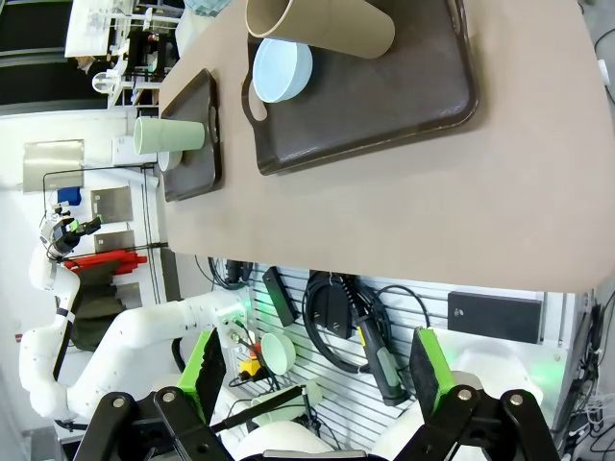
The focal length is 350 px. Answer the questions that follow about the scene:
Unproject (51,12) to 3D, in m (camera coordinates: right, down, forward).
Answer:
(-3.308, -2.874, 2.805)

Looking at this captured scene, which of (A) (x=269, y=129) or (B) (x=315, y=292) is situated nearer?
(A) (x=269, y=129)

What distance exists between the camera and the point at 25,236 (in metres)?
2.932

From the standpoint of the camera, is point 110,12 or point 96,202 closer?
point 110,12

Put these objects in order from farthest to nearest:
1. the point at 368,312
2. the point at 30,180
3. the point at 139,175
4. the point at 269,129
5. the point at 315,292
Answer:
the point at 139,175
the point at 30,180
the point at 315,292
the point at 368,312
the point at 269,129

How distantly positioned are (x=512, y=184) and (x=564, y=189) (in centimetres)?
5.4

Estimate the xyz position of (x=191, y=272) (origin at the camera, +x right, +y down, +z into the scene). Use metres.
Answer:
(-1.235, 0.346, 3.421)

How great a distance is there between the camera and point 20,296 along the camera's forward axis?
287.2 cm

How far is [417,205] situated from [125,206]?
405.1 cm

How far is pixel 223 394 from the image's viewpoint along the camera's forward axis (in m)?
1.160

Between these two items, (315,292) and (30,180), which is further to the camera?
(30,180)

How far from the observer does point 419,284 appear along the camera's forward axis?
0.549m

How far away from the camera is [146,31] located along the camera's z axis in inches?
100.61

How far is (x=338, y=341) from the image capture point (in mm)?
730

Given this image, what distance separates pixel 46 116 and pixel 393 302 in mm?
4309

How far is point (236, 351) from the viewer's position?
104.7 centimetres

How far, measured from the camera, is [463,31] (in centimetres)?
29.4

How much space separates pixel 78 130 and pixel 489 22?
432.2 cm

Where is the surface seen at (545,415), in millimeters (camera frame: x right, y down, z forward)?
(338, 257, 379)

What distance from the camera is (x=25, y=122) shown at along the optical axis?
286.2 centimetres

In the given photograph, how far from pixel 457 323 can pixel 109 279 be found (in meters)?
3.904

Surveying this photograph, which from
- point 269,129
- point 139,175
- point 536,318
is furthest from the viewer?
point 139,175

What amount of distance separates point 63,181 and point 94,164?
425mm
